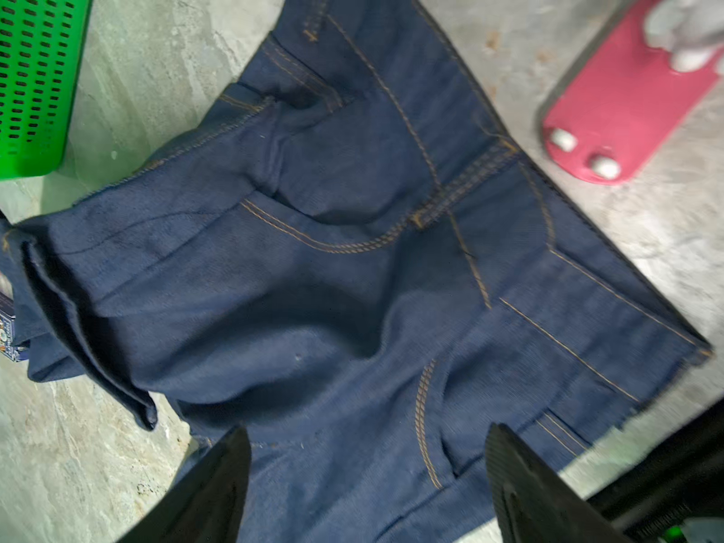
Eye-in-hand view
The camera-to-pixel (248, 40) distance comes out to 21.5 centimeters.
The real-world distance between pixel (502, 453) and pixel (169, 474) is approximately 40.9 centimeters.
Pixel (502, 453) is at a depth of 8.2 centimeters.
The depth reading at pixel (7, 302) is 39.2 centimeters.
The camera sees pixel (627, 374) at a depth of 16.3 centimeters.
